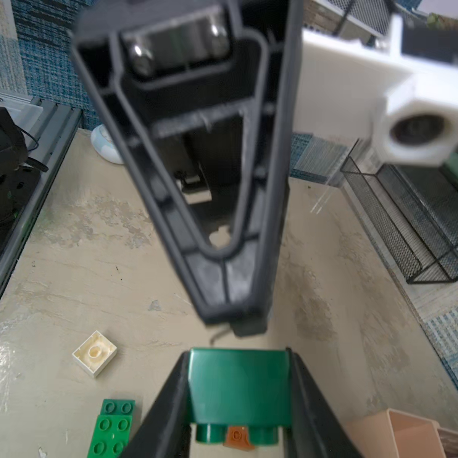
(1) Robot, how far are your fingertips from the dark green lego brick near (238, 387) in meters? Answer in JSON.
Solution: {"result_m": 0.011}
